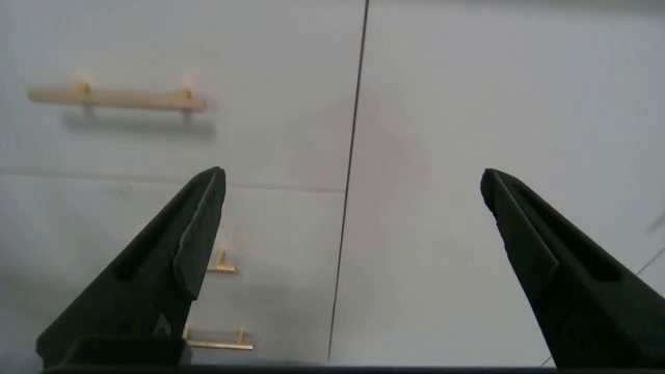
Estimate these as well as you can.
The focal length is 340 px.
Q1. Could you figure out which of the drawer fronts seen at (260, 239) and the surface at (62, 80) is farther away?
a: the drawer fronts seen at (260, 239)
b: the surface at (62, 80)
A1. a

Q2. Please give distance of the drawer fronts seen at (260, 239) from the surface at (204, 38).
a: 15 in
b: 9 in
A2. b

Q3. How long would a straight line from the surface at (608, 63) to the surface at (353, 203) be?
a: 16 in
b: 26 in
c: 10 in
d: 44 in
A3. c

